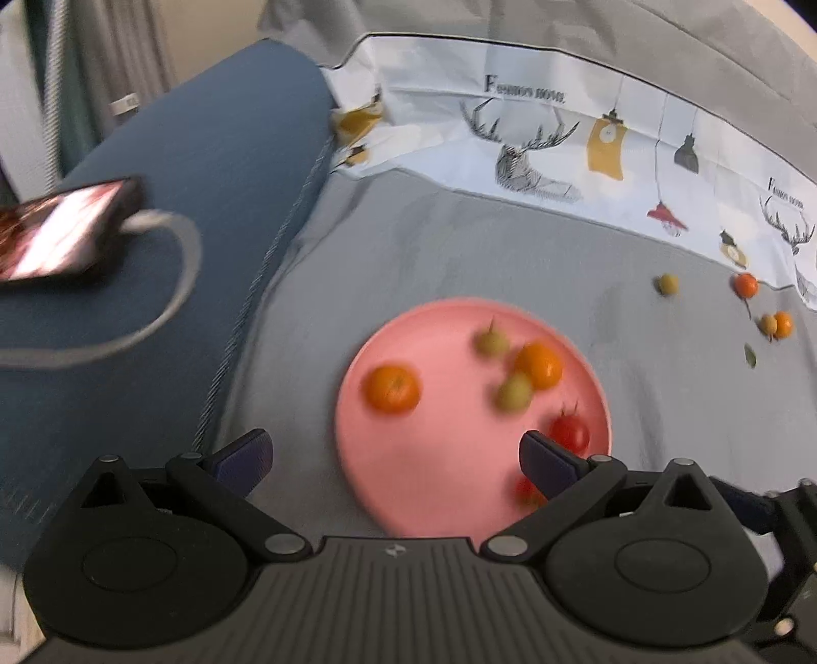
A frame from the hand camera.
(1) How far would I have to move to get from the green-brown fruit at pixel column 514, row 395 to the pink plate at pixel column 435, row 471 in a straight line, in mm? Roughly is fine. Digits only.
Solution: 79
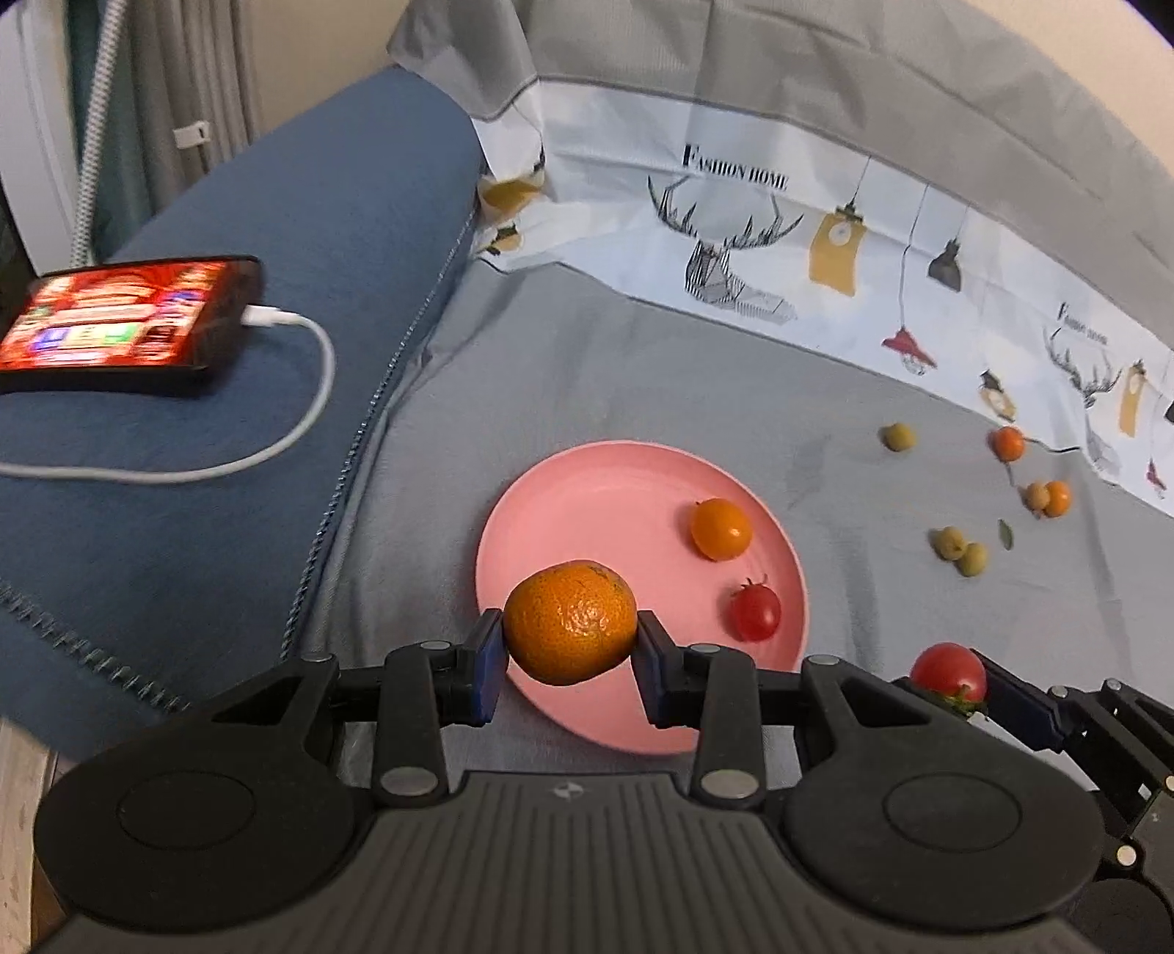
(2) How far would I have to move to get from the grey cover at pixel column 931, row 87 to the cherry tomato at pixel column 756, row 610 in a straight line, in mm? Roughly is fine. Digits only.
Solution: 632
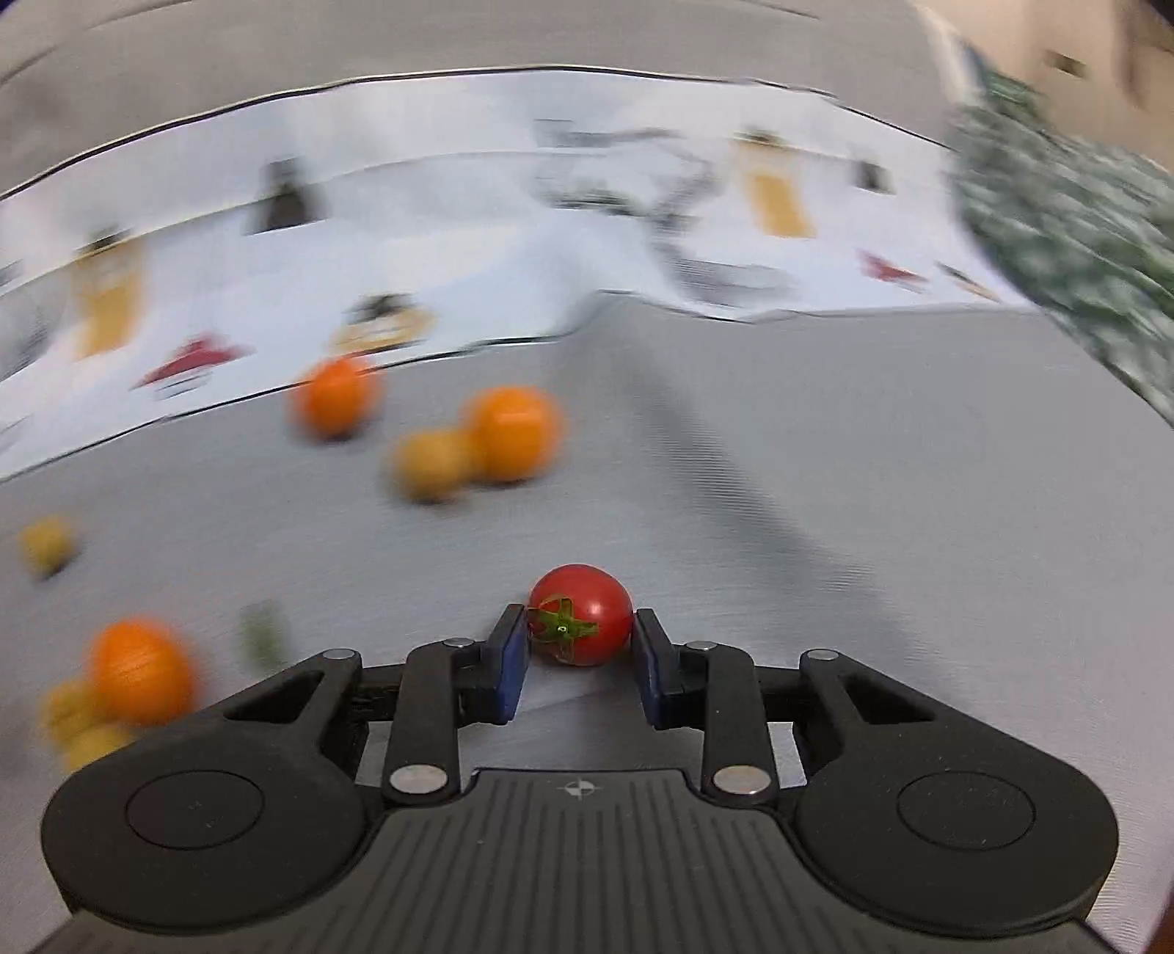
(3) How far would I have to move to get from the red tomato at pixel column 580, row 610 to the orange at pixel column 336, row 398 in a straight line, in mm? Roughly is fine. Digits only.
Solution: 157
